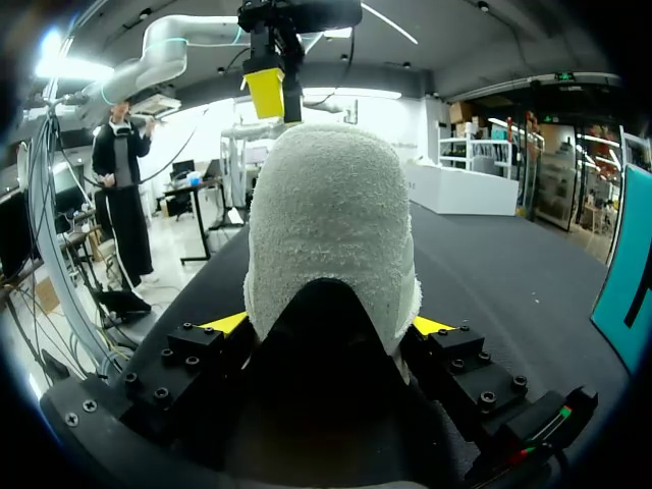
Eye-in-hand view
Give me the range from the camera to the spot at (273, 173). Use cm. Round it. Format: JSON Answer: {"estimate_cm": 6}
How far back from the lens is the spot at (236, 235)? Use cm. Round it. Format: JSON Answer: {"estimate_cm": 33}
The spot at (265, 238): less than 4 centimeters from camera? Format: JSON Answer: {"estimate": false}
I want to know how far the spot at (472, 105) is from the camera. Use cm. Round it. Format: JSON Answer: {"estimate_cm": 330}
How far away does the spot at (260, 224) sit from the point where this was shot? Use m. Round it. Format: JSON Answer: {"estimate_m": 0.07}
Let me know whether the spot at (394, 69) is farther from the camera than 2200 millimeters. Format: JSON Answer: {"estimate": true}
